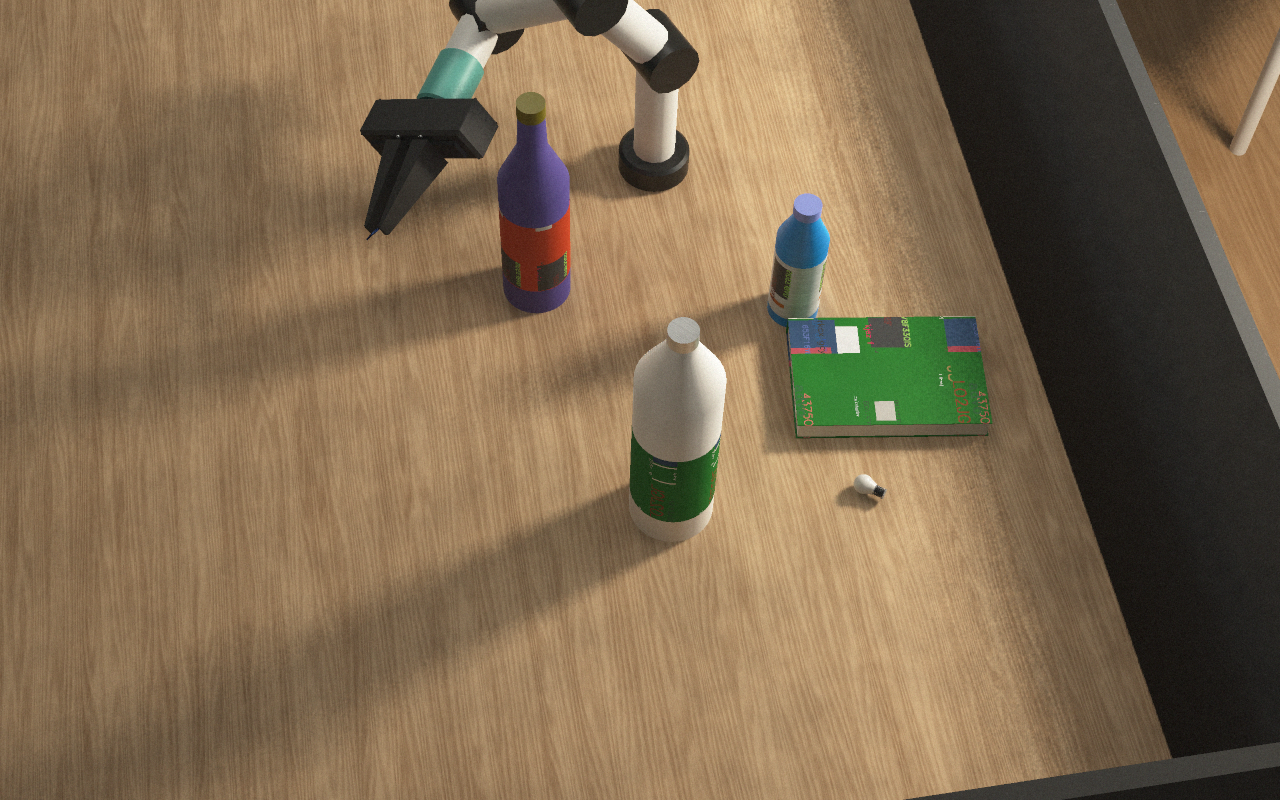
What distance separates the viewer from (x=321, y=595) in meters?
1.920

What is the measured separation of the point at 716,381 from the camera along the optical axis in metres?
1.777

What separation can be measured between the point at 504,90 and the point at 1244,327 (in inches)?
36.60

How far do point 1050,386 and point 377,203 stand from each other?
923mm

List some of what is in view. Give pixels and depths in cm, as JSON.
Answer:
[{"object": "bottle", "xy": [534, 215], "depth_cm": 198.3}]

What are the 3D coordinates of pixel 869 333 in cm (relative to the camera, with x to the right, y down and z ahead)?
(25.3, -7.3, 208.9)

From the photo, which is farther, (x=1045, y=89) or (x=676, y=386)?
(x=1045, y=89)

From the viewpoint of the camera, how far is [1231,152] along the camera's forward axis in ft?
10.483

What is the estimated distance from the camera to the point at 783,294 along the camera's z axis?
2.078 metres

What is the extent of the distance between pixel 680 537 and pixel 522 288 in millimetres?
342

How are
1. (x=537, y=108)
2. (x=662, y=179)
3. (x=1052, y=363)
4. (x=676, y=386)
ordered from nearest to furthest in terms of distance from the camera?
(x=676, y=386) → (x=537, y=108) → (x=662, y=179) → (x=1052, y=363)

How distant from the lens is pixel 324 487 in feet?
6.534

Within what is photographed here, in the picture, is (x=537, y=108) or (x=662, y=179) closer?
(x=537, y=108)

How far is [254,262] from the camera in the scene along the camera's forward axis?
215.6 cm

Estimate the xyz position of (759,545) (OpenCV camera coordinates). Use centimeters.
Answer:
(12.4, 15.1, 196.5)

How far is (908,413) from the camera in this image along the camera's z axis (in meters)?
2.031

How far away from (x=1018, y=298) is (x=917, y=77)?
36.7cm

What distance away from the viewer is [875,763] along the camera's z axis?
183.3 cm
